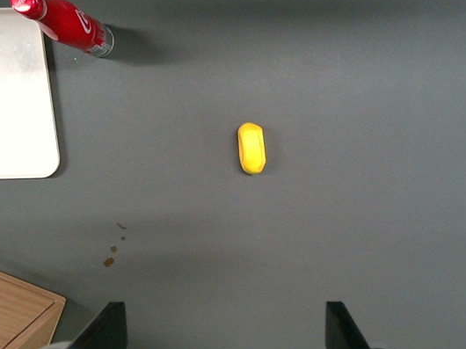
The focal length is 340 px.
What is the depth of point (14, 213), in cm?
59.5
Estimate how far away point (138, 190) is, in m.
0.590
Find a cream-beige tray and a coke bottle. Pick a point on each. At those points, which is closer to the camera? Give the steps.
Cream-beige tray: at (2, 95), depth ≈ 55.4 cm
Coke bottle: at (69, 21), depth ≈ 41.6 cm
Depths: 41.6 < 55.4
Closer: coke bottle
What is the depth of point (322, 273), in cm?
62.6
